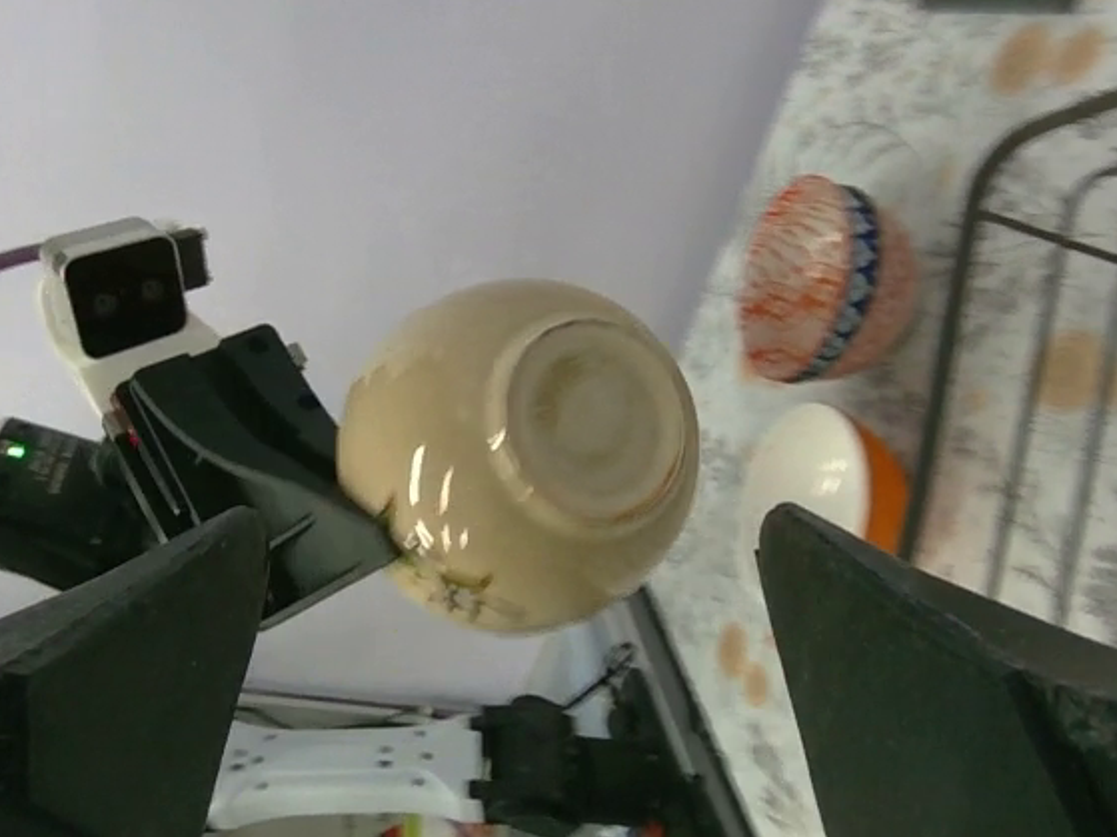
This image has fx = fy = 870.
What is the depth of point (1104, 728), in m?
0.061
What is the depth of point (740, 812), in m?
0.561
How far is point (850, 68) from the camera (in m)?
0.611
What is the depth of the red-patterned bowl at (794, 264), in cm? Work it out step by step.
Real size ~ 11.2 cm
Edges: (827, 178), (827, 376)
Apparent size = 376 - 178 = 198 px
Distance from the camera = focal length * real size / apparent size = 870 * 11.2 / 198 = 49.2 cm
